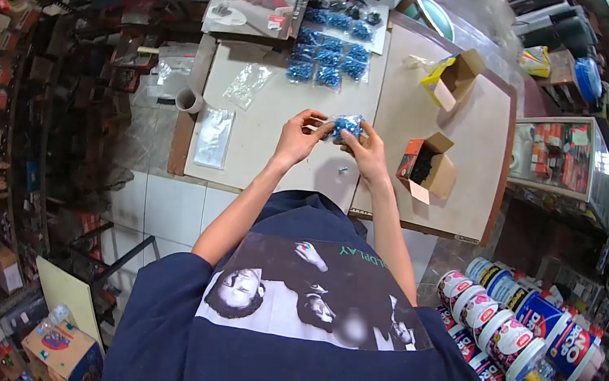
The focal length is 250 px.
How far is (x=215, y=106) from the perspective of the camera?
60.1cm

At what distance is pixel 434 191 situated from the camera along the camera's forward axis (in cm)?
65.0

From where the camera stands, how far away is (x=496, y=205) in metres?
0.790

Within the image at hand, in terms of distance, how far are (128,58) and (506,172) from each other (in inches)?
81.58

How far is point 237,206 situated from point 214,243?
2.83 inches

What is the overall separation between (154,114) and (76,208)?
811 millimetres

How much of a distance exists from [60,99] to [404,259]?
197.7cm

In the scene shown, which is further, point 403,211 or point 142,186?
point 142,186

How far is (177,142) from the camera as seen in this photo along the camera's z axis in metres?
0.610

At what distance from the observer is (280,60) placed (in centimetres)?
60.1

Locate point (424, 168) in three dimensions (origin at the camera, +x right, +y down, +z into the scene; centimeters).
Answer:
(34.8, -6.4, 66.4)

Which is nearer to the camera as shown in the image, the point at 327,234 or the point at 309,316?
the point at 309,316

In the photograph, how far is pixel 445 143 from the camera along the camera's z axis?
0.608m

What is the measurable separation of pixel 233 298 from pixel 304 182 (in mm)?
484

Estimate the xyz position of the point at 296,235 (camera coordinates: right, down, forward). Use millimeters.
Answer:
(-11, 68, 373)

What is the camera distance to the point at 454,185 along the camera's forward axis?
2.387 feet

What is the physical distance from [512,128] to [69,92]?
7.889 ft

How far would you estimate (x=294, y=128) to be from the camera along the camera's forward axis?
1.501ft

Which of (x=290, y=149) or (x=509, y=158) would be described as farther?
(x=509, y=158)

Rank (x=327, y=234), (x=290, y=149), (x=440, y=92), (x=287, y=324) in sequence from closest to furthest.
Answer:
(x=287, y=324)
(x=327, y=234)
(x=290, y=149)
(x=440, y=92)

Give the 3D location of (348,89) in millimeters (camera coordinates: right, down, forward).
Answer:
(125, -278, 646)

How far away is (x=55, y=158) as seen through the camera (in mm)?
1003

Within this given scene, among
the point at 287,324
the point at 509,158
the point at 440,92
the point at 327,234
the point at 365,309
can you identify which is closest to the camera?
the point at 287,324
